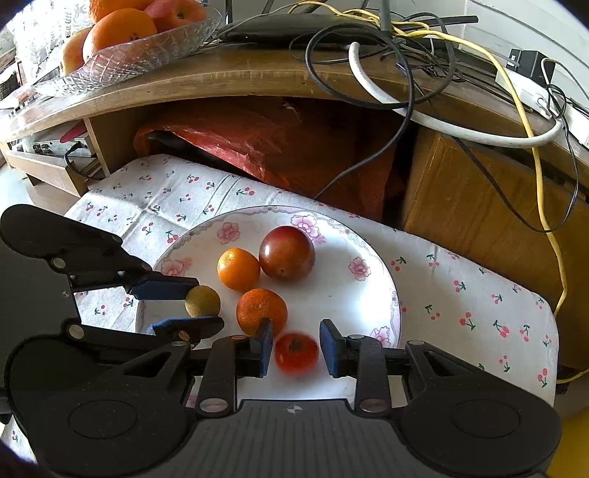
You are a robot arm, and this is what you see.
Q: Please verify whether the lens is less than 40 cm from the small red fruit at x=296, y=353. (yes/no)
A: yes
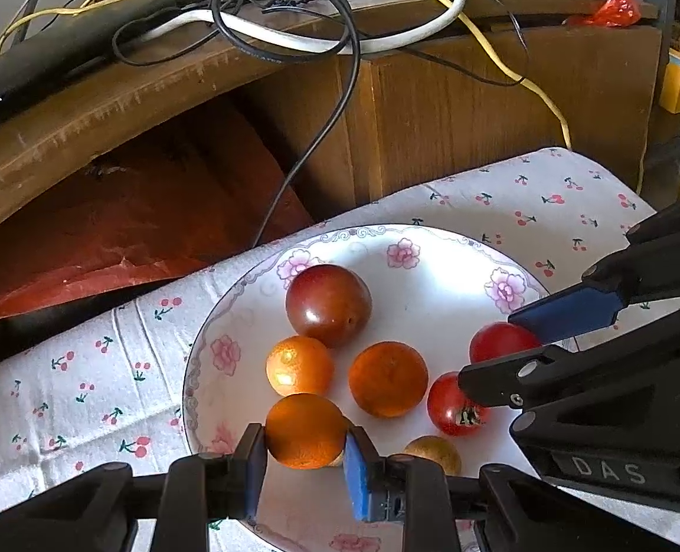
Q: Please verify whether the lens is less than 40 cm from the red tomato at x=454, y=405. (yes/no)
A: yes
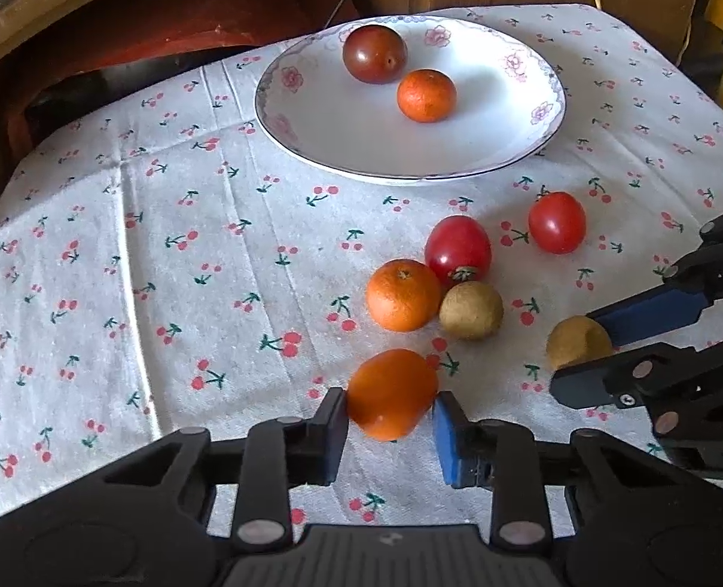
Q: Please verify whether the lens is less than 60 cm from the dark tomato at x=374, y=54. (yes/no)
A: yes
